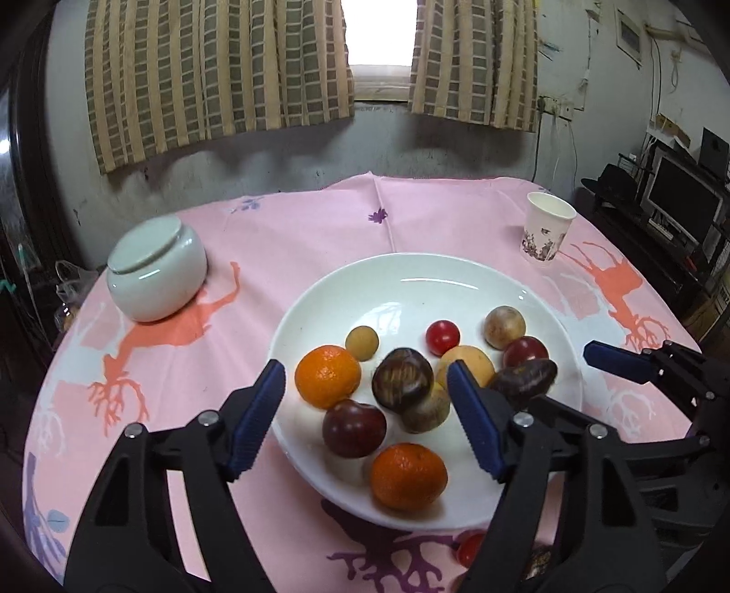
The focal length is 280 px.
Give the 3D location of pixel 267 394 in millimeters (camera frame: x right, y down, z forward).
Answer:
(-36, 38, 93)

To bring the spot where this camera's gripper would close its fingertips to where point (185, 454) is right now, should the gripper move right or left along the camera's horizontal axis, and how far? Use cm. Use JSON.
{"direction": "left", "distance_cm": 4.8}

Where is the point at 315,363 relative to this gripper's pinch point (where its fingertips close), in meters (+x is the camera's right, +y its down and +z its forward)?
(-0.033, 0.014, 0.046)

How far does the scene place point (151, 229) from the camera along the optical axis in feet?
0.81

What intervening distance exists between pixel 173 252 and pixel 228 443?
26.3cm

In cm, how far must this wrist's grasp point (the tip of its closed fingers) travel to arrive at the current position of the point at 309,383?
6.2

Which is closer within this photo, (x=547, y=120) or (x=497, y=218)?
(x=497, y=218)

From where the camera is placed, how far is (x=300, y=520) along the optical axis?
0.434 feet

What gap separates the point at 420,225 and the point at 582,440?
0.35 metres

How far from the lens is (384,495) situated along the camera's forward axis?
0.12 meters

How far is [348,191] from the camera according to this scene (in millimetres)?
470

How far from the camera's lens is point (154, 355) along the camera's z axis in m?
0.22

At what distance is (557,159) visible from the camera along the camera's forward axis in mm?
894

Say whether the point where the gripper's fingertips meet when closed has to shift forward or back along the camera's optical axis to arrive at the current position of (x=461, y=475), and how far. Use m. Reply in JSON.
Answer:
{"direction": "forward", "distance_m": 0.023}

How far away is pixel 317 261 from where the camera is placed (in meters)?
0.32

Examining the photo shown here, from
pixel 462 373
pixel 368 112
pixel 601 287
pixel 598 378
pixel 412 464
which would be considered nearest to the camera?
pixel 462 373

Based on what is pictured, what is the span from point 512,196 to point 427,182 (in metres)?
0.17

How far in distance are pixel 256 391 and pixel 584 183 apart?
1.40 metres

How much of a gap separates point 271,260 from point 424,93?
26.66 inches

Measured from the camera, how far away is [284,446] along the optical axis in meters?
0.15

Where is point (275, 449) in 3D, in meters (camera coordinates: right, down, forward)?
(-0.064, 0.114, 0.169)

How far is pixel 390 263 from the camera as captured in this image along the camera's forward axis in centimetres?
28.7

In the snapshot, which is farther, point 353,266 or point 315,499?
point 353,266

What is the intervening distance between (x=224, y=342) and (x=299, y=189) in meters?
0.77

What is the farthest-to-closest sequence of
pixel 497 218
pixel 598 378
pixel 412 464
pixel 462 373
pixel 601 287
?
pixel 497 218, pixel 601 287, pixel 598 378, pixel 412 464, pixel 462 373

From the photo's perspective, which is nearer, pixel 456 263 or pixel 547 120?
pixel 456 263

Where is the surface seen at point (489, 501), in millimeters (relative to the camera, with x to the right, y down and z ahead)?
(77, 131, 123)
